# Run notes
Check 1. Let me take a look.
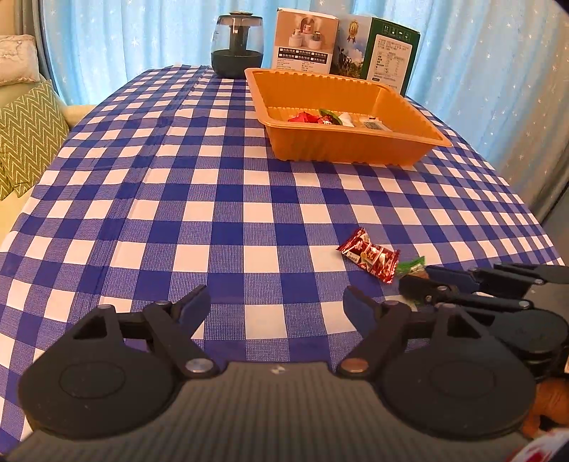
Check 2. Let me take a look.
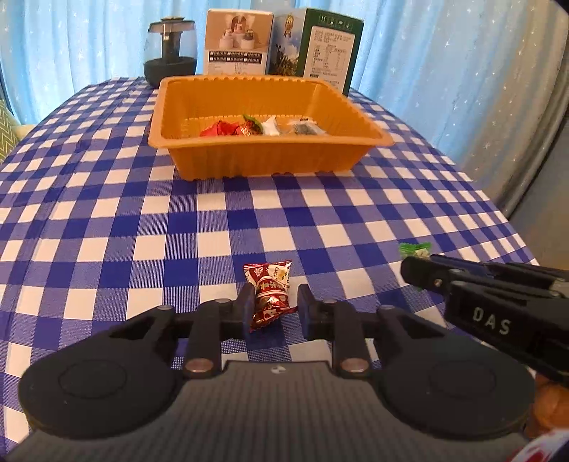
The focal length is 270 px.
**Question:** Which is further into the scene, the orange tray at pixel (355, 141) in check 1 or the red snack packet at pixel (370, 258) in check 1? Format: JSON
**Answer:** {"result": "orange tray"}

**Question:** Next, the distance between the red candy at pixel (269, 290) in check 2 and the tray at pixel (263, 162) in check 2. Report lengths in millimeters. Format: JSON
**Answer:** {"result_mm": 163}

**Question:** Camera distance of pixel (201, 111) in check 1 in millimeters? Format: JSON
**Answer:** {"result_mm": 397}

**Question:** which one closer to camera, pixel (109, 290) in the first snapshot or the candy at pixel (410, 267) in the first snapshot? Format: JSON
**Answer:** {"result": "pixel (109, 290) in the first snapshot"}

